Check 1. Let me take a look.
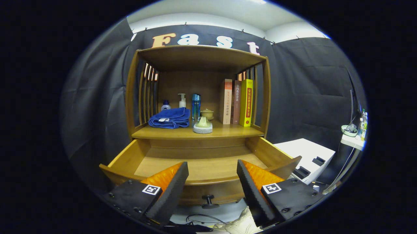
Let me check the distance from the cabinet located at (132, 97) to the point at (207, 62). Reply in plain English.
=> ~16.9 inches
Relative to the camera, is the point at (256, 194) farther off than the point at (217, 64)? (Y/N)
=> N.
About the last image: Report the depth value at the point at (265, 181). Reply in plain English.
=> The depth is 3.3 inches.
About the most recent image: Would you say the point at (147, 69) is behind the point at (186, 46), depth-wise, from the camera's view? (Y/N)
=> Y.
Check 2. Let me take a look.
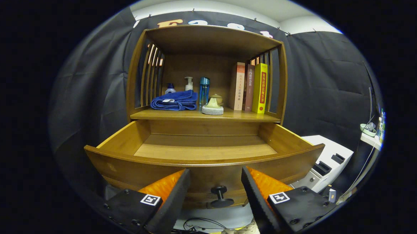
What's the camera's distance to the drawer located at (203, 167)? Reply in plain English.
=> The depth is 5.6 inches.
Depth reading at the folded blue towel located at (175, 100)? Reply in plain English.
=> I'd estimate 18.5 inches.
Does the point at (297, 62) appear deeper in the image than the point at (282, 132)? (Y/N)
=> Y.
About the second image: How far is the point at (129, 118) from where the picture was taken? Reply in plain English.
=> 13.0 inches.
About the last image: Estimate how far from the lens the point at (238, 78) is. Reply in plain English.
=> Maybe 21.1 inches.
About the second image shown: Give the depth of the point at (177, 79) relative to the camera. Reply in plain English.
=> The point at (177, 79) sits about 26.6 inches away.
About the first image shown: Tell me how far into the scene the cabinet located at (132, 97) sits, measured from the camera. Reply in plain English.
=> I'd say 12.8 inches.
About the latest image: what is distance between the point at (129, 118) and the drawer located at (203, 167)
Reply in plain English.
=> Straight line: 13.1 inches.
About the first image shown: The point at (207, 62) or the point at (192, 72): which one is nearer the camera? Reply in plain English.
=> The point at (207, 62) is the nearer one.
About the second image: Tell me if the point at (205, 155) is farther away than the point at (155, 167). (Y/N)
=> Y.
